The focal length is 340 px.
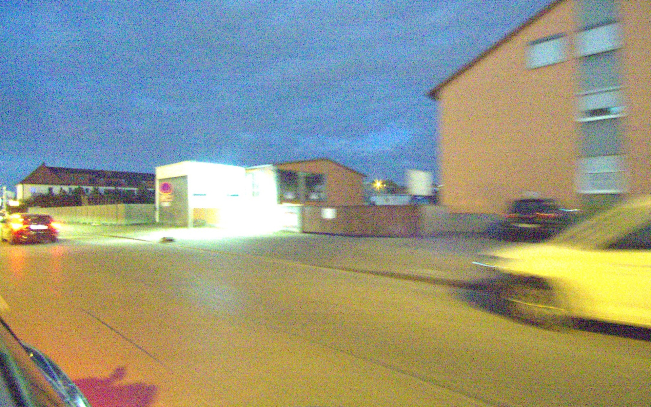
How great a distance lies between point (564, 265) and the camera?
425cm

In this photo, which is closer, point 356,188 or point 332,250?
point 332,250

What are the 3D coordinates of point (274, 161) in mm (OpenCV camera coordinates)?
(-3012, -2595, 22187)

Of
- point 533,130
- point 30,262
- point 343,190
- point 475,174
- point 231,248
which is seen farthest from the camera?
point 343,190

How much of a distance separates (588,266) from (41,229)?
18.6 metres

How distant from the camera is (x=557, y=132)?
1527 cm

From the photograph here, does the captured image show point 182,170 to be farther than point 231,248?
Yes

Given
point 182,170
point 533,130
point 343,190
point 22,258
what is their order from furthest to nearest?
point 182,170
point 343,190
point 533,130
point 22,258

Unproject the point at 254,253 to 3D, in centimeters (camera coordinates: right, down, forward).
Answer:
(-235, 176, 1204)

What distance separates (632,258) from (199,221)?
90.4 feet

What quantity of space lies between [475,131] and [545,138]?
10.4ft

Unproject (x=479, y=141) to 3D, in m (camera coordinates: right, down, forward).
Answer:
(8.24, -3.05, 17.51)

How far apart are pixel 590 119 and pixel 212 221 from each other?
24.6 m

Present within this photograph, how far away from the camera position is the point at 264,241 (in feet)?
49.6

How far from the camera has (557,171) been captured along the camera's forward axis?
15282 millimetres

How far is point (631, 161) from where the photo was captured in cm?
1366

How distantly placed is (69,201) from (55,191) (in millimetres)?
4488

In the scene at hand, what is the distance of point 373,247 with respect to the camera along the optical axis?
11740mm

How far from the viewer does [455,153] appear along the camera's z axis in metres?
18.3

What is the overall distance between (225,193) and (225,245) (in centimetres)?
805

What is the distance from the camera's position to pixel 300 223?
2060 cm

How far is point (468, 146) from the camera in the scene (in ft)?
58.6

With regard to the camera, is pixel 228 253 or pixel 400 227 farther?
pixel 400 227
